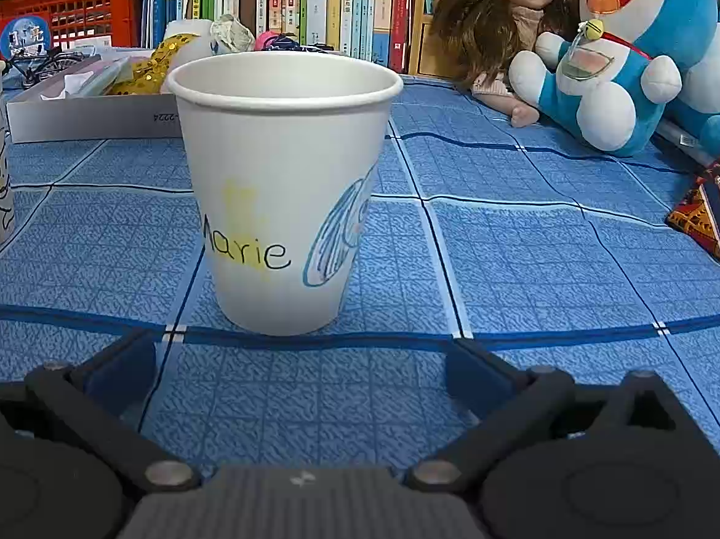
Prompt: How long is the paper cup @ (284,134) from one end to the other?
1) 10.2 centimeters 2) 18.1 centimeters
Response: 1) 10.2 centimeters

